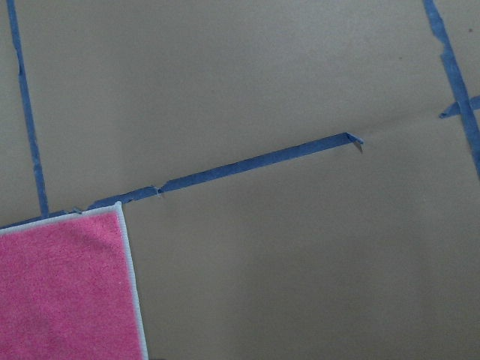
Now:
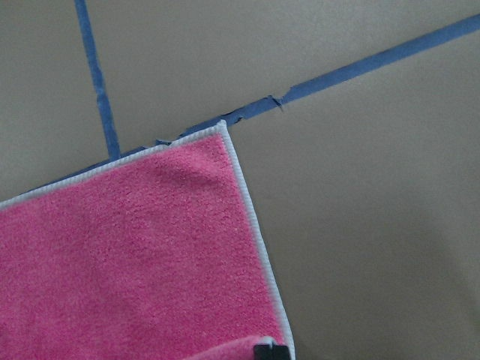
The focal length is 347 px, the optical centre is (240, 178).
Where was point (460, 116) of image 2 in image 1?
[272, 222]
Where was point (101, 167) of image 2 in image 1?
[34, 223]
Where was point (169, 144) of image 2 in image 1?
[81, 213]
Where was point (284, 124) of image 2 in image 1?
[160, 209]
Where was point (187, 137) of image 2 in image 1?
[93, 210]
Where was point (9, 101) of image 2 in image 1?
out of view
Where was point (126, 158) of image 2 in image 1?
[52, 219]
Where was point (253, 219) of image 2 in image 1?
[132, 277]
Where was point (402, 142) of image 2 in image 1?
[233, 235]
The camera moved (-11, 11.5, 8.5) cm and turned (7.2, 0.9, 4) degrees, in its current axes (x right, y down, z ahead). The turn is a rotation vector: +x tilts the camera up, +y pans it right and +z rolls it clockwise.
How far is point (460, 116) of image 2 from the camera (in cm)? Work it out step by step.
Match in image 1: (272, 222)
Lens distortion: small
Corrected for the turn = (272, 222) rotated by (-7.2, -0.9, -4) degrees = (272, 265)
Parallax in x = 272 - 460 = -188 px
Pixels from centre = 272 - 240 = 32 px
Depth = (focal length * move right - pixels from centre * move ahead) / parallax = (347 * (-11) - 32 * 8.5) / (-188) = (-3817 - 272) / (-188) = -4089 / (-188) = 21.8 cm
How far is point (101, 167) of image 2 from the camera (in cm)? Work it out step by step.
Match in image 1: (34, 223)
Lens distortion: small
Corrected for the turn = (34, 223) rotated by (-7.2, -0.9, -4) degrees = (26, 284)
Parallax in y = 284 - 167 = 117 px
Pixels from centre = 284 - 178 = 106 px
Depth = (focal length * move down - pixels from centre * move ahead) / parallax = (347 * 11.5 - 106 * 8.5) / 117 = (3990.5 - 901) / 117 = 3089.5 / 117 = 26.4 cm
